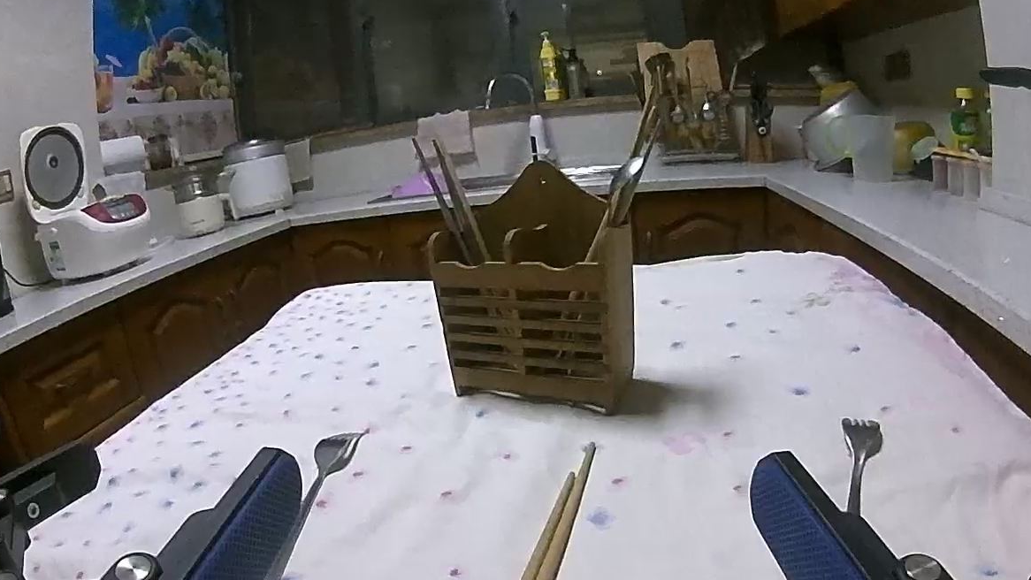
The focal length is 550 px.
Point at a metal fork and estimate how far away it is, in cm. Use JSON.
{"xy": [862, 432], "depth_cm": 30.7}
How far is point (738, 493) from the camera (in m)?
0.285
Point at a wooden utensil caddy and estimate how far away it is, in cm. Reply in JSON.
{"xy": [538, 321], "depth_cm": 40.1}
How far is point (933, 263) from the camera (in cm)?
47.1
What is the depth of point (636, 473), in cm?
32.1
